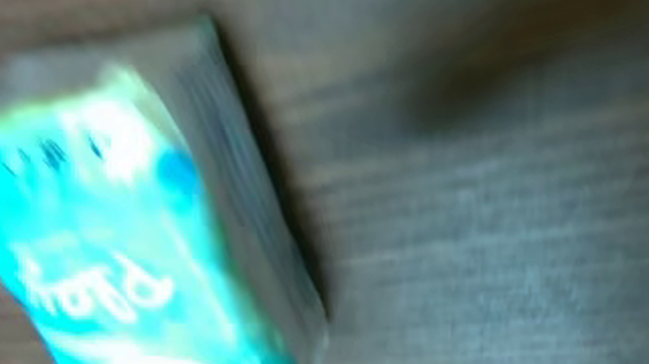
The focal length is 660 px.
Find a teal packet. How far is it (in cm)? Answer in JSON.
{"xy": [91, 152], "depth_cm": 9.5}
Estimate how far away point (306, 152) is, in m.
0.124
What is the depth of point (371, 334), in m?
0.147
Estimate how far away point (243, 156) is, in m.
0.114
